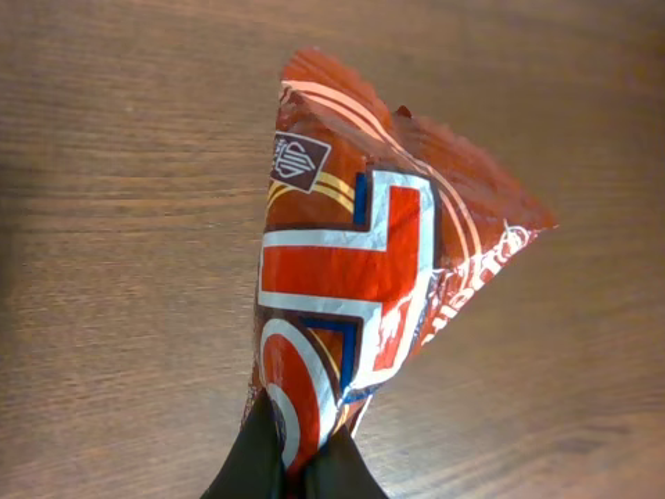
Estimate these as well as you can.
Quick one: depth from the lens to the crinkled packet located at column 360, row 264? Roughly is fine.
It's roughly 73 mm from the lens.

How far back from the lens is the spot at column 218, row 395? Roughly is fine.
Somewhere near 201 mm.

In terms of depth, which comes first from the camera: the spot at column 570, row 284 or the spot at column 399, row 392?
Pretty sure it's the spot at column 399, row 392.

